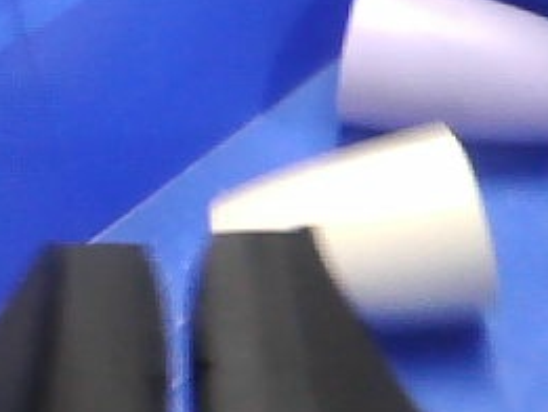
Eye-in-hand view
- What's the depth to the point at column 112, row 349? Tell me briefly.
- Looks like 10 cm.
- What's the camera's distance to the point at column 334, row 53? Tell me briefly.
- Maybe 56 cm.
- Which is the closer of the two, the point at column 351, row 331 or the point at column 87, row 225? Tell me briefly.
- The point at column 351, row 331.
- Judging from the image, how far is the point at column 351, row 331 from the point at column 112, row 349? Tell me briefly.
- Around 2 cm.
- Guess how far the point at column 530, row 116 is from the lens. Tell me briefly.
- It's about 48 cm away.
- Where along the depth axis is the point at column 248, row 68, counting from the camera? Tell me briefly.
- About 51 cm from the camera.
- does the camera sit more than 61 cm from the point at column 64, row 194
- No.
